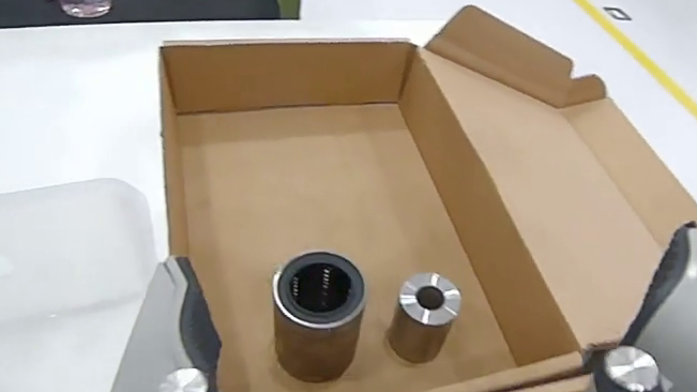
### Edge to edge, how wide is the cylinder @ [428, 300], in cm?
3.5

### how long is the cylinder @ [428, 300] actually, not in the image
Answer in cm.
6.0

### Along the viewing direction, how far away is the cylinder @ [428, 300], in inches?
13.1

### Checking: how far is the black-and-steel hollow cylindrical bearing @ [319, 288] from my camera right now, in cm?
30.3

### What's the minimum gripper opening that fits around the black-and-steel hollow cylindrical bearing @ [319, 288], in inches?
1.8

